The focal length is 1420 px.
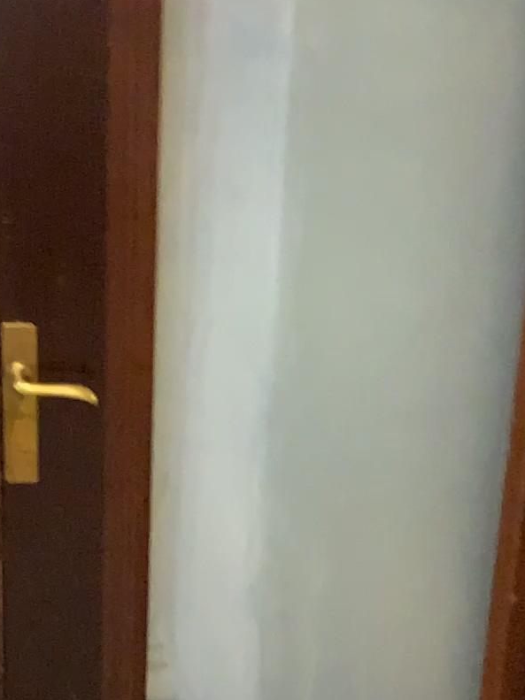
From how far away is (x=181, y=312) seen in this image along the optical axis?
8.69ft

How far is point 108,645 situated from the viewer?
2123 millimetres

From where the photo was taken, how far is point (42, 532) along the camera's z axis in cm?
207

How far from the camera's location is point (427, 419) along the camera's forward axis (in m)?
2.35

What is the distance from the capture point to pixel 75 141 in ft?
6.46

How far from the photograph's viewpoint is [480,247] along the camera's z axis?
2295 millimetres

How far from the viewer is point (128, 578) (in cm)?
210

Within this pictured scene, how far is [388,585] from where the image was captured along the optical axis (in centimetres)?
242

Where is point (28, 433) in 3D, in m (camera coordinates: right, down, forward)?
(-0.33, 0.12, 2.02)

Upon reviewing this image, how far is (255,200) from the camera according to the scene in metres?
2.35
